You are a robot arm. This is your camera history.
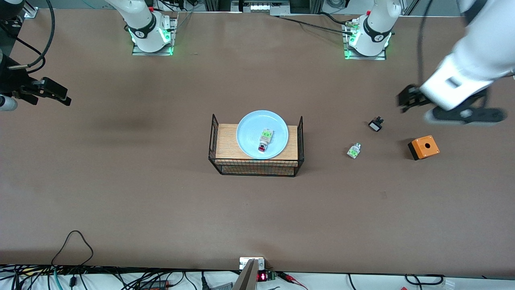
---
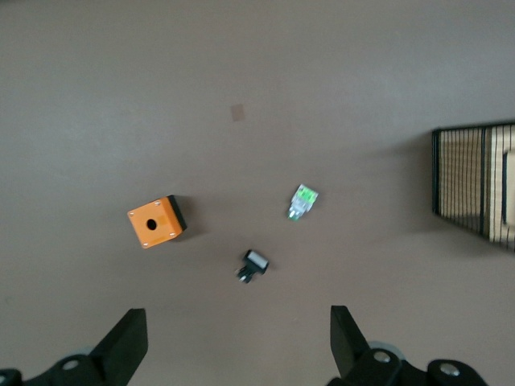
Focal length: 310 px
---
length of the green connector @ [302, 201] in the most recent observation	6.7 cm
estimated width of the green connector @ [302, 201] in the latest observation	4.0 cm
